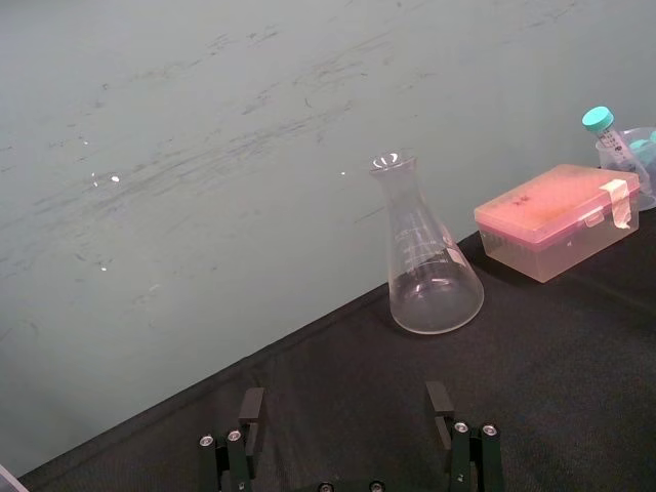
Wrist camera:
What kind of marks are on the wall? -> Dark scuffs and small white specks
Which one is deeper in the image, the spot at pixel 620,147 or the spot at pixel 354,231? -> the spot at pixel 354,231
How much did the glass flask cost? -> The photo doesn't show what the flask cost, so I can't tell.
The spot at pixel 495,105 is how far from the camera? -> 0.662 m
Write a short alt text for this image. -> A clear conical flask and a pink-lidded plastic box sit on a black surface in front of a scuffed grey wall.
